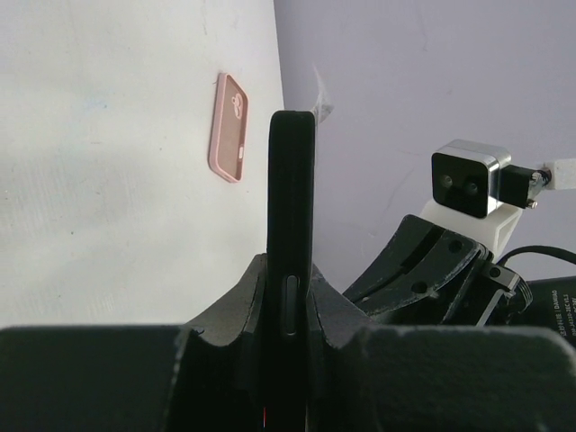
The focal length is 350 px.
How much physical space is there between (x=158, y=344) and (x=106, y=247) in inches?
12.61

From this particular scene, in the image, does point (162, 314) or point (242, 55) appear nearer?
point (162, 314)

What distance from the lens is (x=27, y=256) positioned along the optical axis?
24.9cm

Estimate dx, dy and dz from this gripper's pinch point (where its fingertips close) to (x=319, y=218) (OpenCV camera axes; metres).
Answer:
(0.071, -0.025, 0.687)

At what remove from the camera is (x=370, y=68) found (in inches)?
28.54

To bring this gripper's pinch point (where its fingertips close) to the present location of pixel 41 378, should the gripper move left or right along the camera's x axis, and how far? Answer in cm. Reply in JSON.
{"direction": "left", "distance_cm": 2.1}

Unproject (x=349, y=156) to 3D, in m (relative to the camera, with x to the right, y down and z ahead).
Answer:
(0.130, -0.144, 0.781)

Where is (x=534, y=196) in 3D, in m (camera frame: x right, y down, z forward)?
(0.149, -0.015, 0.214)

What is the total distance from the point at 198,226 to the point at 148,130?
0.437ft

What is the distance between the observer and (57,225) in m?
0.270

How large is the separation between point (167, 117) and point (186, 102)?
4.6 cm

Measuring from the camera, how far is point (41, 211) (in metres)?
0.259

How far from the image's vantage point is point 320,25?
734 millimetres

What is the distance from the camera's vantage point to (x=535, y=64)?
63.4 cm

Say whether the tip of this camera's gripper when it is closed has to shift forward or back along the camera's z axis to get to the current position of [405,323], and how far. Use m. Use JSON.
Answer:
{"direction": "forward", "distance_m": 0.051}

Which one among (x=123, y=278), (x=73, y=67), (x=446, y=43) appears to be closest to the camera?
(x=73, y=67)

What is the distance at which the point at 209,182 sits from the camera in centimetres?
47.5

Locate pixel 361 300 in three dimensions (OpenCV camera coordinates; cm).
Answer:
(4.2, 4.7, 20.9)

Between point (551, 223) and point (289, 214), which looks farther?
point (551, 223)

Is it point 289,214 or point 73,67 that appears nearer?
point 289,214

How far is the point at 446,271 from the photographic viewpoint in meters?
0.204

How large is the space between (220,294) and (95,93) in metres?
0.298

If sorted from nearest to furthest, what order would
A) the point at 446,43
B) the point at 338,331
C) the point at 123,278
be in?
the point at 338,331 < the point at 123,278 < the point at 446,43

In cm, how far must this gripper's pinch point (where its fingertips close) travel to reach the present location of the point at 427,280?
10.1

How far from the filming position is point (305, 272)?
98 millimetres

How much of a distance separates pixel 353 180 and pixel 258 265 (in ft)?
2.259

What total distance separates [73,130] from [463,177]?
0.976 feet
